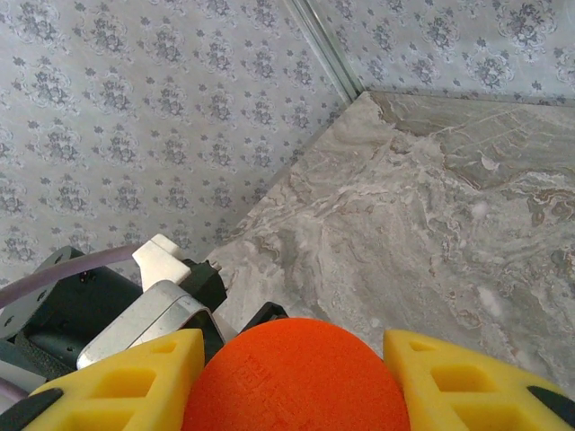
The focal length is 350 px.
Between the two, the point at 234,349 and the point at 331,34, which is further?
the point at 331,34

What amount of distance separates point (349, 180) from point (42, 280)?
46.2 centimetres

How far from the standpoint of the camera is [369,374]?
7.4 cm

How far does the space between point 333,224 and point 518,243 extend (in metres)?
0.235

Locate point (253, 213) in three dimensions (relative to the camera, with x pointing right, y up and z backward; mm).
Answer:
(-65, 5, -659)

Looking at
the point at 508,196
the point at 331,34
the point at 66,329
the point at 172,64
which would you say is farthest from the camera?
the point at 331,34

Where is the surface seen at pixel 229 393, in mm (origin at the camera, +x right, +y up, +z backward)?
(-12, -37, -73)

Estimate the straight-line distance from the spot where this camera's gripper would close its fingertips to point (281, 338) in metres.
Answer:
0.016

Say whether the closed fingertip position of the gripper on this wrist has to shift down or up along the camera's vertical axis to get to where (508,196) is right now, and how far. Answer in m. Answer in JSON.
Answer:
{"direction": "up", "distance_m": 0.057}

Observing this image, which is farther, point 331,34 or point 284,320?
point 331,34

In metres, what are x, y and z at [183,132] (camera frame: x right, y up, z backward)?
(-0.189, 0.151, -0.631)

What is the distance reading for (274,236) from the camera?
1.898 ft

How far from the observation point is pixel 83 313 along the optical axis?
185mm

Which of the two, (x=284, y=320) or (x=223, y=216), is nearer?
(x=284, y=320)

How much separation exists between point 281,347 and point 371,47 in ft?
2.116

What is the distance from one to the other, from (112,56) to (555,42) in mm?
591

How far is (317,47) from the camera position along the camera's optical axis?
688 mm

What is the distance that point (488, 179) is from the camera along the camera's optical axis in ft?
1.341

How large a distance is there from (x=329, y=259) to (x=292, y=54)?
0.426 meters

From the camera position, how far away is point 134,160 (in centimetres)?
60.8

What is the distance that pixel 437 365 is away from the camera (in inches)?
2.78

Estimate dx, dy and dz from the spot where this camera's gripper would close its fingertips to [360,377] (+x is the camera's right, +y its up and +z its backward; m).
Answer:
(0.014, 0.001, 0.020)

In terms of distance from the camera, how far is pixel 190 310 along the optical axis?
4.83 inches

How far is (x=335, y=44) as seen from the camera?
2.237 feet

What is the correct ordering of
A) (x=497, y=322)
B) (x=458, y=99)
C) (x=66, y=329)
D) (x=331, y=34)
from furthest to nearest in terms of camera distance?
(x=331, y=34)
(x=458, y=99)
(x=497, y=322)
(x=66, y=329)

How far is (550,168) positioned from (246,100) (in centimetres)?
49.4

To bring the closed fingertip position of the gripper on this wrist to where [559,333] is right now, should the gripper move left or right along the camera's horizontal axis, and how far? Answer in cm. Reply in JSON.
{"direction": "right", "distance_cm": 21.7}
